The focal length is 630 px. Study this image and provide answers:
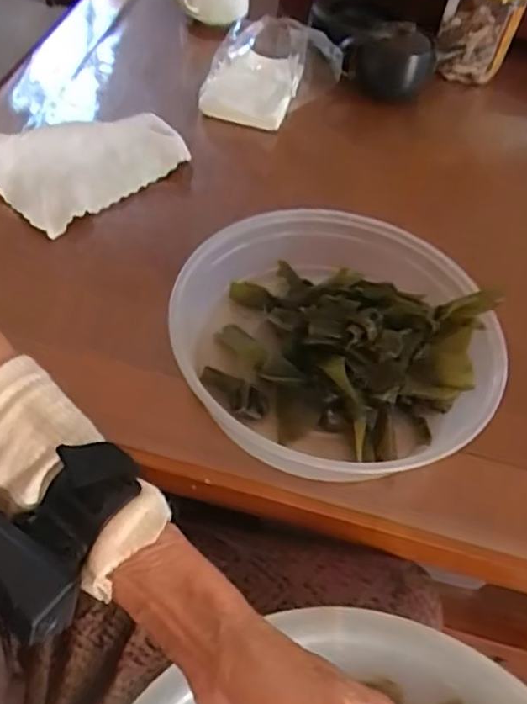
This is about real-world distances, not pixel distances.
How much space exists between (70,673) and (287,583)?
0.162 m

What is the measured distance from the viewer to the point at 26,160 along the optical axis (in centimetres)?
58.8

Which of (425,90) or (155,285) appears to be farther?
(425,90)

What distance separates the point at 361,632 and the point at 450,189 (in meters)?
0.746

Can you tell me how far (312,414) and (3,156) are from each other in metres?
0.382

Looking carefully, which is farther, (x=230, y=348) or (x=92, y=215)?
(x=92, y=215)

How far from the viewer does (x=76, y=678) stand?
435 mm

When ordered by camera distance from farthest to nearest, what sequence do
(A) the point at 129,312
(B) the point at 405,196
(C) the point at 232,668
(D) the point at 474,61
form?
1. (B) the point at 405,196
2. (D) the point at 474,61
3. (A) the point at 129,312
4. (C) the point at 232,668

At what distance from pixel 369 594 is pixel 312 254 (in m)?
0.283

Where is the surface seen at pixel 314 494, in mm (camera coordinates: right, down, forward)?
(35, 99, 451)

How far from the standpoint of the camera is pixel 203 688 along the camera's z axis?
29.3cm

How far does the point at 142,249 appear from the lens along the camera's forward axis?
58.1 cm

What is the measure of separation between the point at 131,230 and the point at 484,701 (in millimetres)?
464

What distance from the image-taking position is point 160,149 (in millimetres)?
635

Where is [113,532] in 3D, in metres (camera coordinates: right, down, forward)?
(-0.073, 0.088, 0.306)

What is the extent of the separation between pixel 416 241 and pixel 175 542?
0.337m

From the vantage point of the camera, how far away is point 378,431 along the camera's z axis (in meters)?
0.487

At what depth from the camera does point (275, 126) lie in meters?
0.700

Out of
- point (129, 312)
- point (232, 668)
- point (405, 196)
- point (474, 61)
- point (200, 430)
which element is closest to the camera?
point (232, 668)

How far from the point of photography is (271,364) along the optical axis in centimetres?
48.0

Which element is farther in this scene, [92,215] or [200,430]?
[92,215]

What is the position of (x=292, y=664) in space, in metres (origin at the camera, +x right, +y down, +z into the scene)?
(0.012, 0.136, 0.281)

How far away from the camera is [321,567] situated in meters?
0.450
